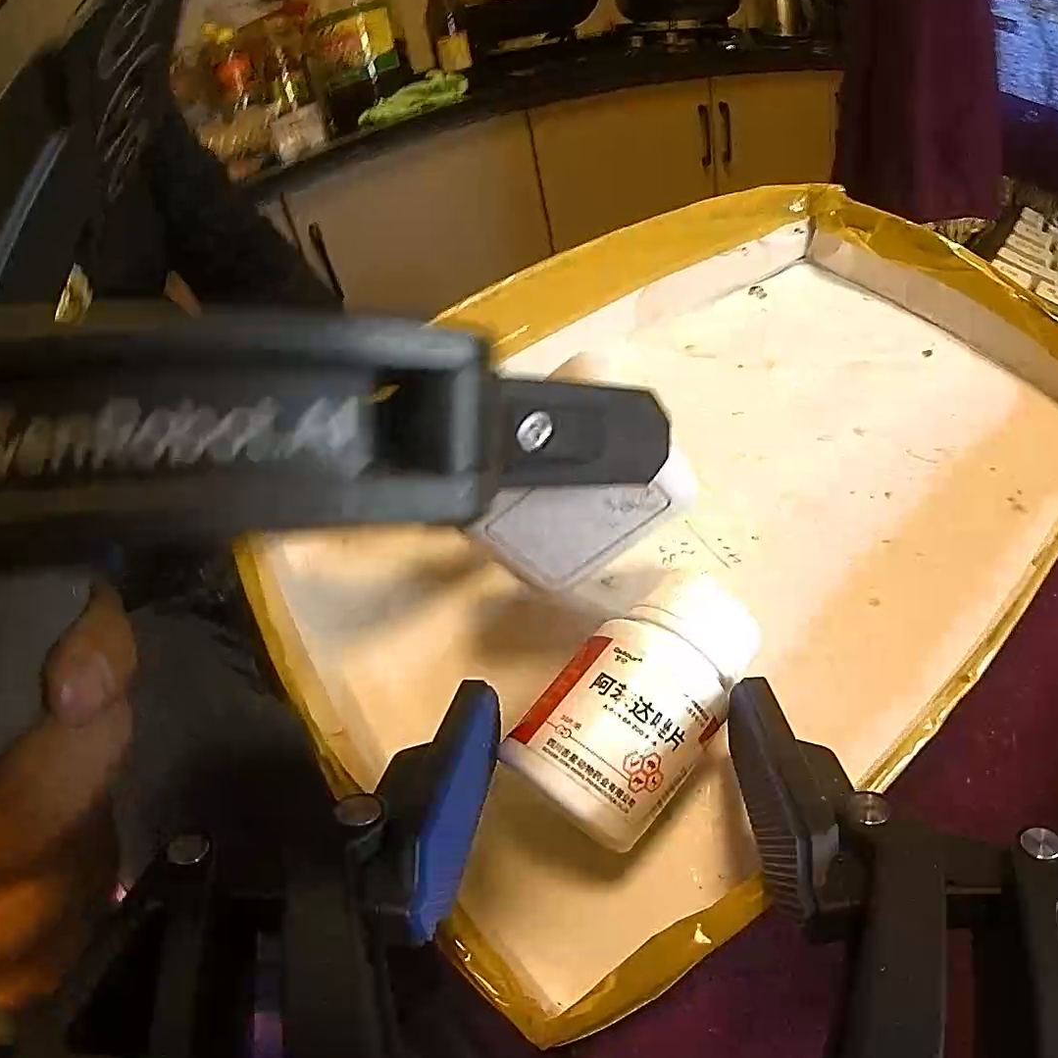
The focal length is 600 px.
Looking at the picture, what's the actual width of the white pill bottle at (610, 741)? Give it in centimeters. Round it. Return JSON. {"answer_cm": 3}
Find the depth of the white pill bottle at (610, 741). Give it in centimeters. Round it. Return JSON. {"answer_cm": 10}
